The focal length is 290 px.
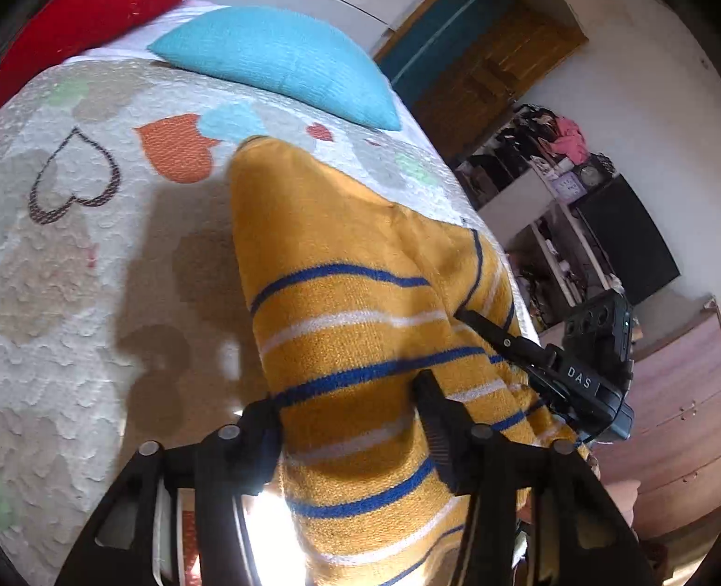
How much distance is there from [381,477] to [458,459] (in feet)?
0.119

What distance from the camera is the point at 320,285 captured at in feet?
0.360

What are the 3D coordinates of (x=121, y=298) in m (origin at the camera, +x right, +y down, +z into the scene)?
(-0.158, 0.002, 0.141)

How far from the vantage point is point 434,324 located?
143 mm

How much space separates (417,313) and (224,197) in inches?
7.75

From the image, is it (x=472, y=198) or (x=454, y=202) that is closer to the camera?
(x=454, y=202)

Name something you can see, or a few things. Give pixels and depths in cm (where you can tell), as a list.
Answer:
- quilted bed [79,278]
- yellow striped sweater [340,287]: 11.3 cm

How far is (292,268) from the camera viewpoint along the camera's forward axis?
11.1 centimetres

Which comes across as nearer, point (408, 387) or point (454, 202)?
point (408, 387)

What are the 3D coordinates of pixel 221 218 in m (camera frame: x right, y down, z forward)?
(-0.116, -0.064, 0.215)

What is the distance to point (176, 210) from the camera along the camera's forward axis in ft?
0.632

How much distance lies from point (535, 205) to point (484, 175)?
69.5 centimetres

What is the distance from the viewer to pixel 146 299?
15.2 centimetres

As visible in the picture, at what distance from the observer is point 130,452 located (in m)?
0.104

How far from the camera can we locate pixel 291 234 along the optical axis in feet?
0.383

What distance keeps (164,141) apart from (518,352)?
0.363m

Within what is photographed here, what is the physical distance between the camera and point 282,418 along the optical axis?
0.310 feet

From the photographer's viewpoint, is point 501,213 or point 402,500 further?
point 501,213
